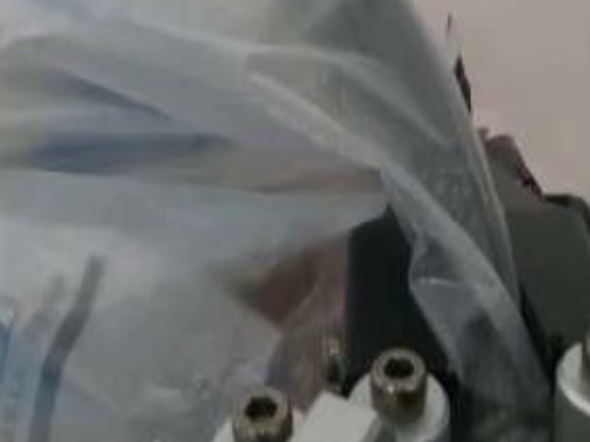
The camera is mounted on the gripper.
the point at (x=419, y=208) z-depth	10.6cm.
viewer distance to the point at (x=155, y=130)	13.2cm.
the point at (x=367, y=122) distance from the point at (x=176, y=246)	4.1cm.
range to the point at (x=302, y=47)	12.0cm.
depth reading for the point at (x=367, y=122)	11.5cm.
